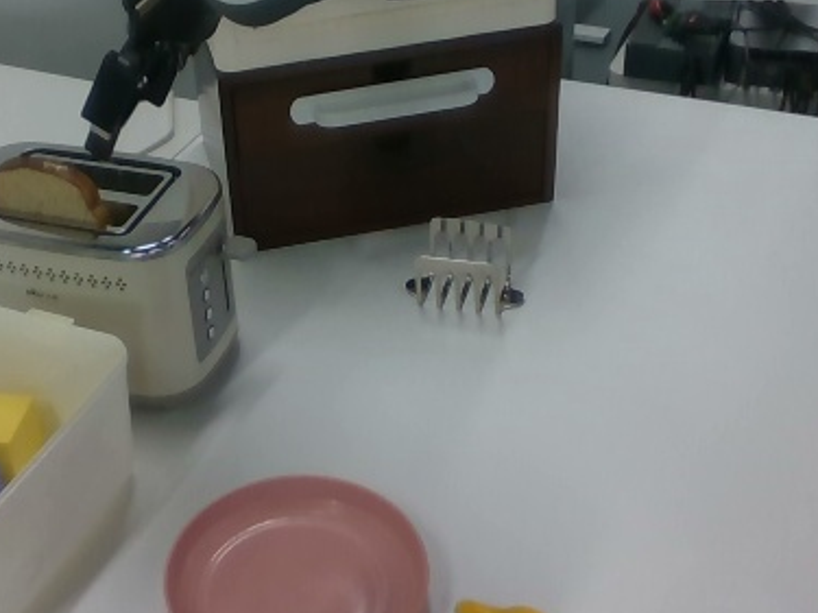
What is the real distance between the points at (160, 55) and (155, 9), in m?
0.050
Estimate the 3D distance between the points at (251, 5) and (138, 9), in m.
0.190
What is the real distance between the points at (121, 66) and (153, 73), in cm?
4.6
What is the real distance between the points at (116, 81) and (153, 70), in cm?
4.5
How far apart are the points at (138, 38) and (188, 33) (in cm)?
3.7
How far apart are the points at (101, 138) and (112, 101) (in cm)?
5.2
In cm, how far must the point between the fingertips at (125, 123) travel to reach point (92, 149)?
5.6
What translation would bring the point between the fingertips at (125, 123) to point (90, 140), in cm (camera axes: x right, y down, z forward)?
-2.1, 1.7, -5.1
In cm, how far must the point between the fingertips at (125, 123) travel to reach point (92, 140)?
5.8
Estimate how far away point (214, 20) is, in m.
0.962
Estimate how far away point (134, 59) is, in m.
0.953
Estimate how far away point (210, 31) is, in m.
0.968
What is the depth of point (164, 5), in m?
0.938
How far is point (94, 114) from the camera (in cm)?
97.1
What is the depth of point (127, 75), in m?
0.943
